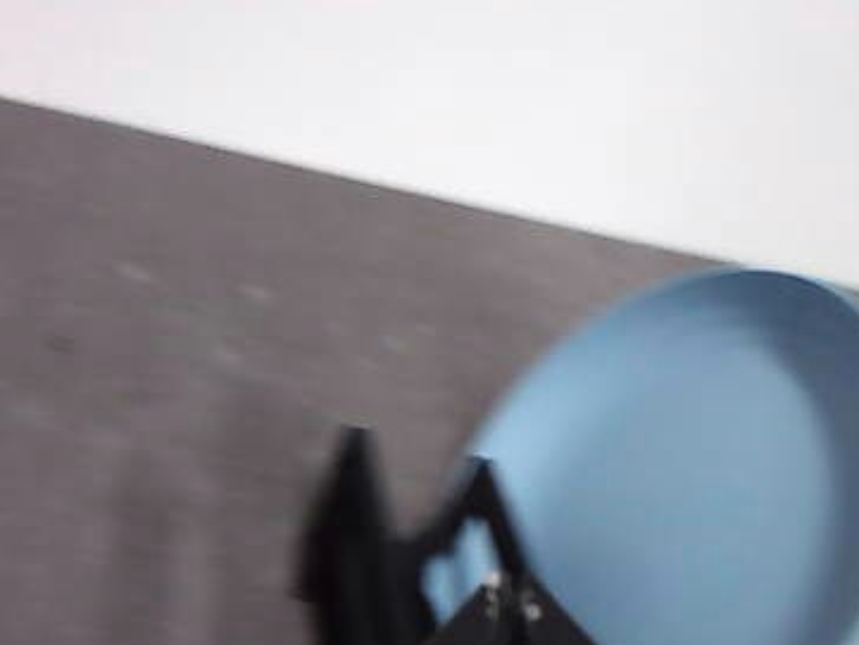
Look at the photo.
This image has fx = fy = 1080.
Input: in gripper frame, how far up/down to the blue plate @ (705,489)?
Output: Down: 4.0 in
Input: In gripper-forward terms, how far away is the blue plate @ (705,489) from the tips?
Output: 9.8 in
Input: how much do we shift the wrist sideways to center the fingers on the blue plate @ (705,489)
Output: Right: 2.9 in
